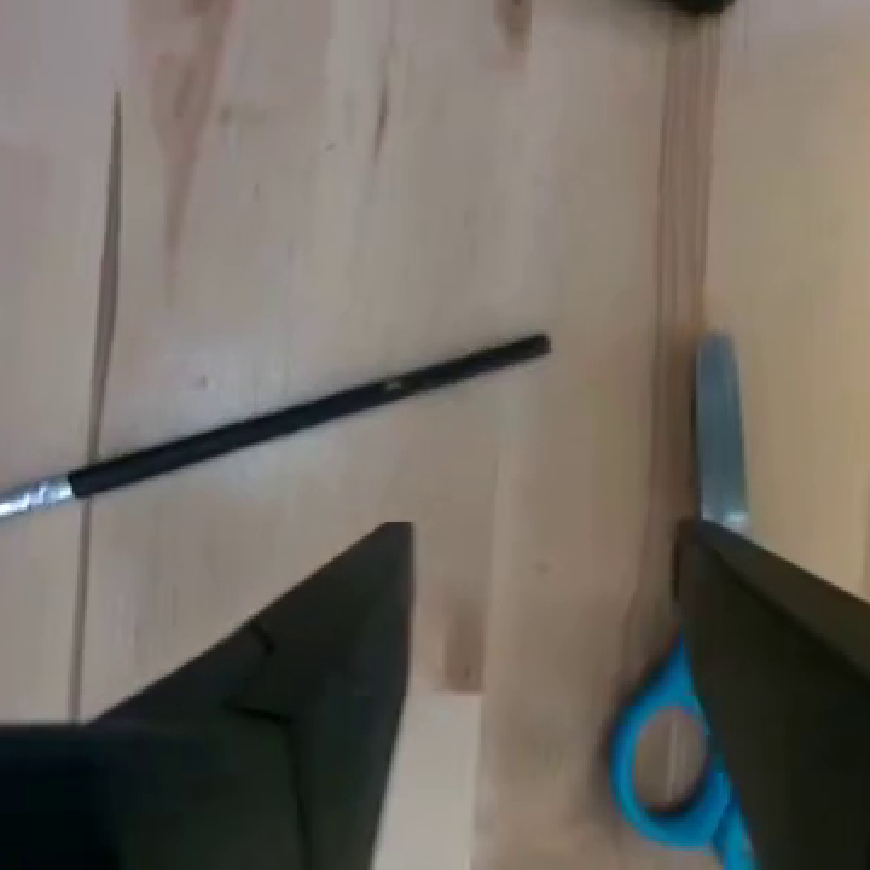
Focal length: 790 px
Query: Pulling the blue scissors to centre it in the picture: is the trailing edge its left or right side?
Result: right
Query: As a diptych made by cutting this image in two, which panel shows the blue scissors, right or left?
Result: right
